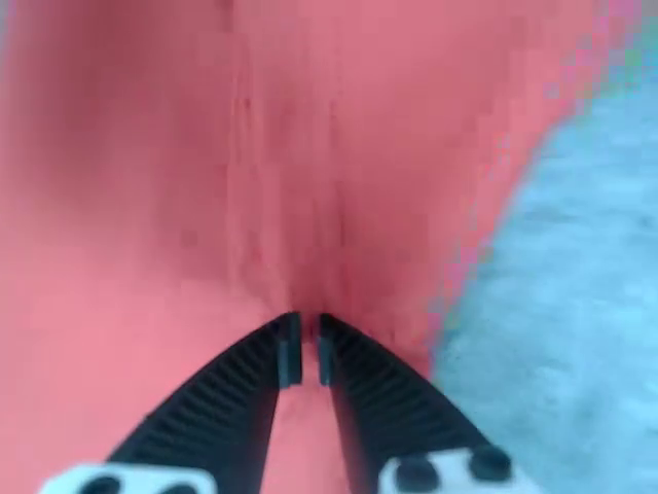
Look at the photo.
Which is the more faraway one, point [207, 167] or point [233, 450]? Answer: point [207, 167]
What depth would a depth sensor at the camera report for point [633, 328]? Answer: about 15 centimeters
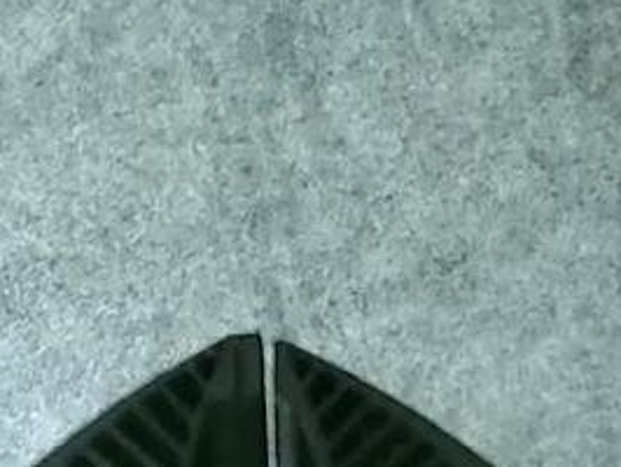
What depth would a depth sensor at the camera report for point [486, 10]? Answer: about 23 centimeters
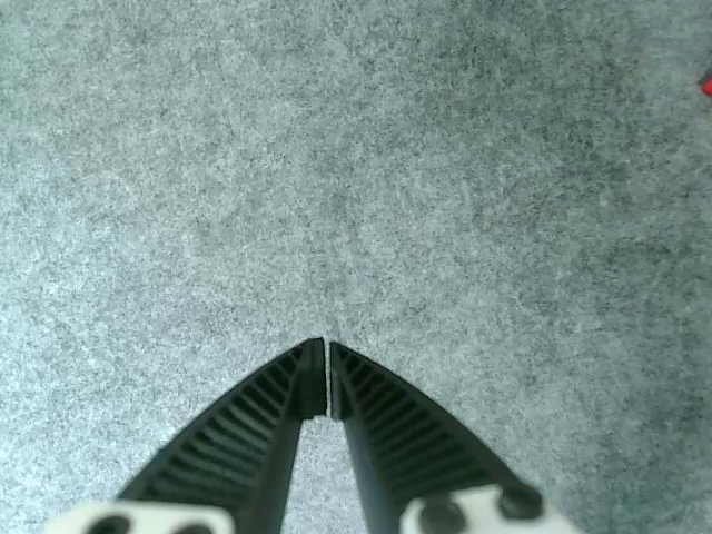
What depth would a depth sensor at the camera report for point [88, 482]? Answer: about 29 centimeters
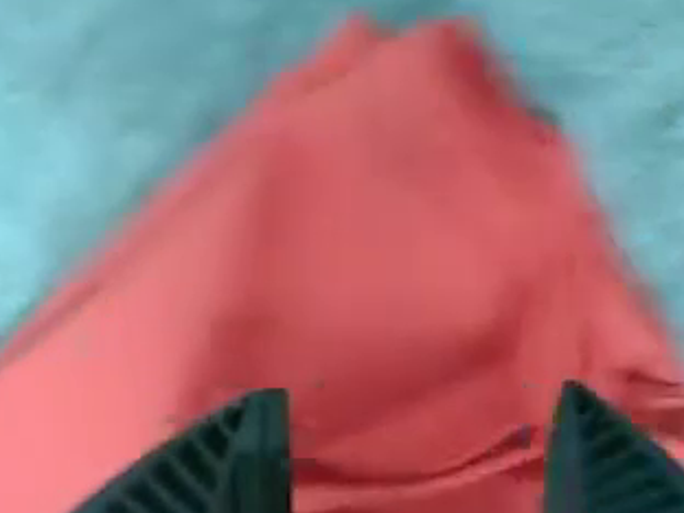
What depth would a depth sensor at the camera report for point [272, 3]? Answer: about 22 centimeters
